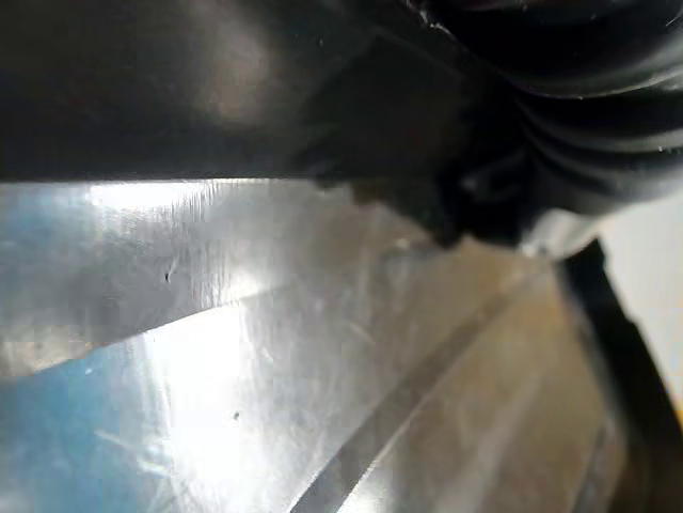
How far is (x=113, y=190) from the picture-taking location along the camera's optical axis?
5.5 cm

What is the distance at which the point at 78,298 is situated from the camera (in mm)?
49

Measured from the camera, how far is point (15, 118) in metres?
0.044

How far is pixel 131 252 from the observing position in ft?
0.181

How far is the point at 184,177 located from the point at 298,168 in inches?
1.00

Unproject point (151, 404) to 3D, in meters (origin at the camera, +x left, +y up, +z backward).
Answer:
(0.033, -0.023, -0.053)

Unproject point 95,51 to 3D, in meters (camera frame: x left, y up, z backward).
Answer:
(0.034, 0.029, -0.043)

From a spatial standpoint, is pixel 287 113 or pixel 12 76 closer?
pixel 12 76

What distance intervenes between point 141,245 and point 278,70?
1.49 inches

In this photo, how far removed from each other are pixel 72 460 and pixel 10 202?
1.50 inches

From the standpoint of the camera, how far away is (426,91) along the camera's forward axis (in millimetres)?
67

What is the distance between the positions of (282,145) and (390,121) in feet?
0.084

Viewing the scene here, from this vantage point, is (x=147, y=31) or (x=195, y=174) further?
(x=195, y=174)

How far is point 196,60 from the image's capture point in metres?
0.048

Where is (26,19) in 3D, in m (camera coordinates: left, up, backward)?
(0.039, 0.030, -0.038)

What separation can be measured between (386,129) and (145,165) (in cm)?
5.1

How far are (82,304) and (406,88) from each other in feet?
0.224

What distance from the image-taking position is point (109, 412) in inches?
1.93

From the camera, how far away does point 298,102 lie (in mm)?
61

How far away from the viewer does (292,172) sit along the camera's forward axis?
78mm
